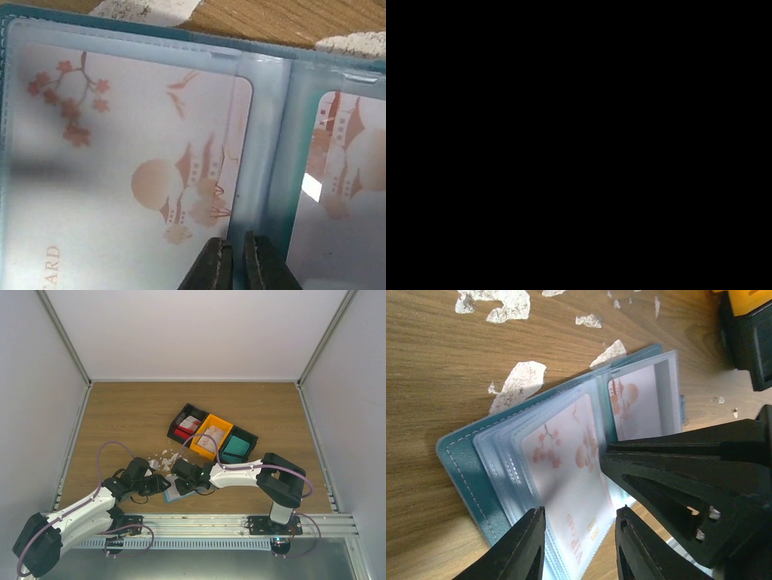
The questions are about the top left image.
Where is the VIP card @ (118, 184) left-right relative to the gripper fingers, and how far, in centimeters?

left 3.0 cm

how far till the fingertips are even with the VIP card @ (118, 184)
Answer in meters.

~0.008 m

